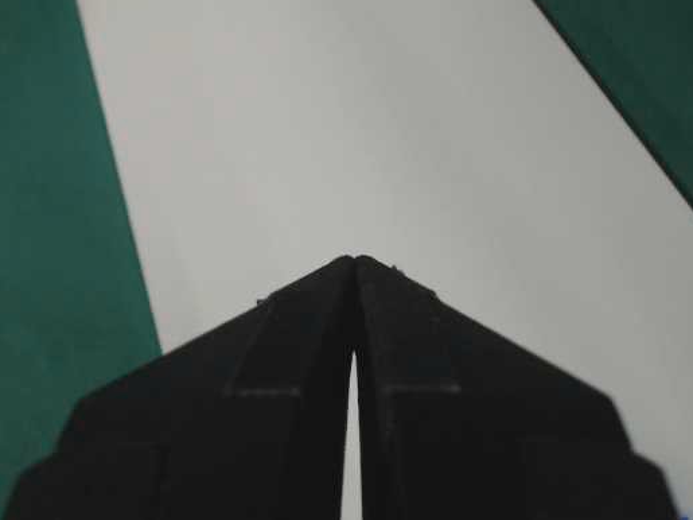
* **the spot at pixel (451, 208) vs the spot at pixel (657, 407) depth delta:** 0.061 meters
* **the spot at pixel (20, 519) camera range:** 0.066 meters
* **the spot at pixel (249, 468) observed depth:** 0.072 meters
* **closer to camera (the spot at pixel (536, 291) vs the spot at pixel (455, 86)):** the spot at pixel (536, 291)
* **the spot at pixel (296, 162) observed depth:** 0.387 meters
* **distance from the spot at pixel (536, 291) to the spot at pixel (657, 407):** 0.061 meters
